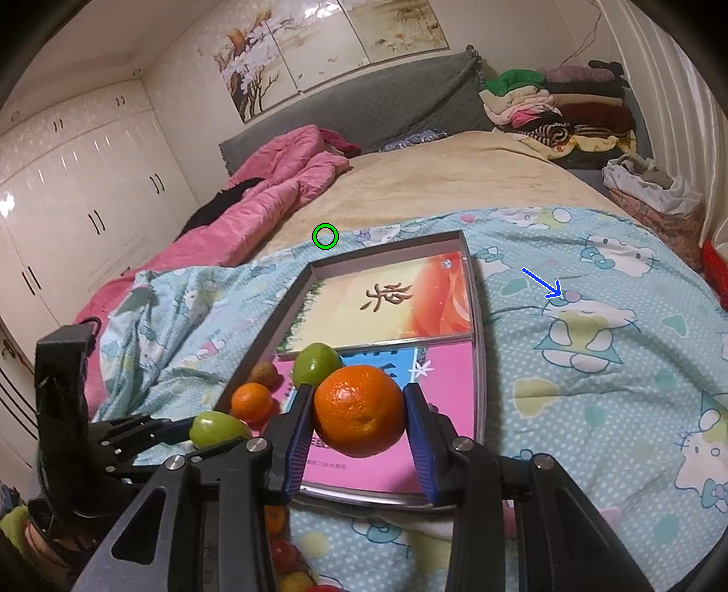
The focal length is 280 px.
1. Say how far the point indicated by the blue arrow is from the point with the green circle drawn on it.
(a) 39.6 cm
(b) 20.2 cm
(a)
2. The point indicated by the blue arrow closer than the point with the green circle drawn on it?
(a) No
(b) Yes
(b)
